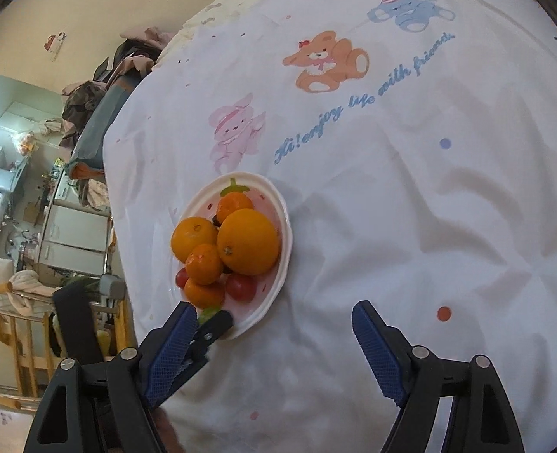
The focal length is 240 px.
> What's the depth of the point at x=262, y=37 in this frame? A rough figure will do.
It's 36 cm away.
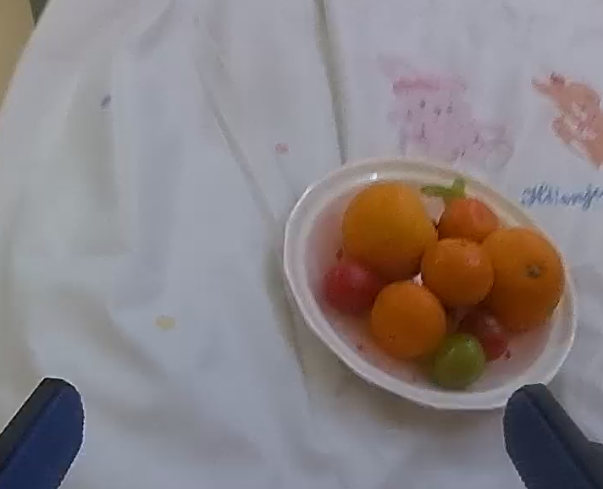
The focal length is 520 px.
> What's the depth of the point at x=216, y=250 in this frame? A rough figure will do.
It's 31 cm away.
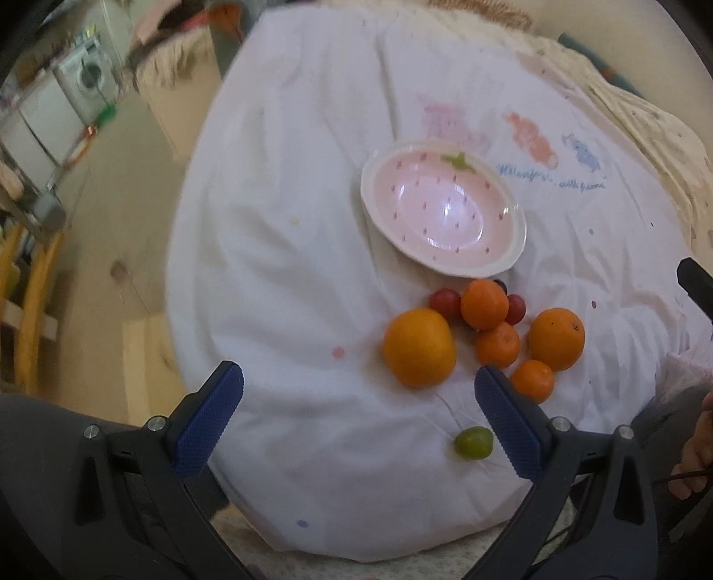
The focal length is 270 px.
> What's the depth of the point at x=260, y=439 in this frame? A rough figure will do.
It's 18 cm away.
